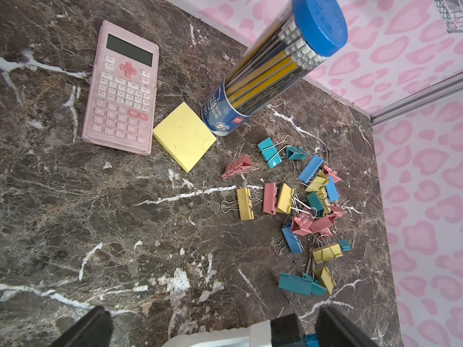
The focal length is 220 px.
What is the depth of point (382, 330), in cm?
53.1
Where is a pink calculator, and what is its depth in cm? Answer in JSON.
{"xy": [121, 91], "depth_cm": 28.7}
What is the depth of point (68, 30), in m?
0.28
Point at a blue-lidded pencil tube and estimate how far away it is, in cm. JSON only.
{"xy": [267, 72], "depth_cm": 25.2}
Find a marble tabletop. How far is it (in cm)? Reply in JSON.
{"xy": [10, 208], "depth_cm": 22.4}
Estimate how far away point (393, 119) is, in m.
0.72
